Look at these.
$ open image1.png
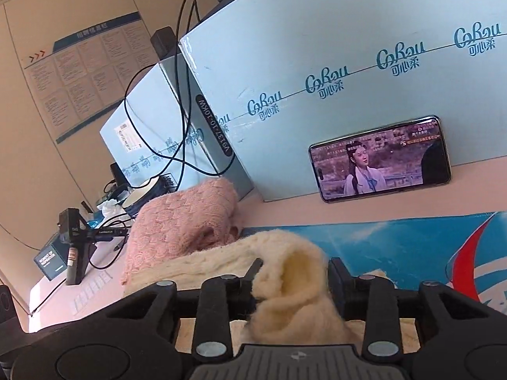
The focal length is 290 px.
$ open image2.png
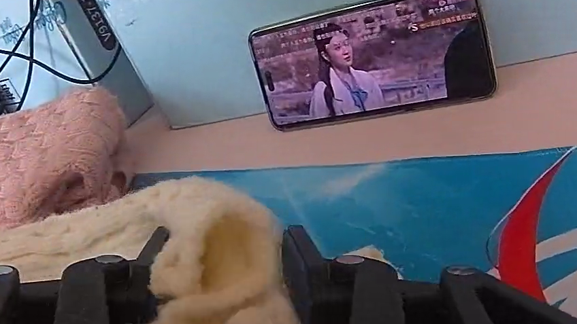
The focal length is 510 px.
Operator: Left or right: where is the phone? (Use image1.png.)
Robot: Right.
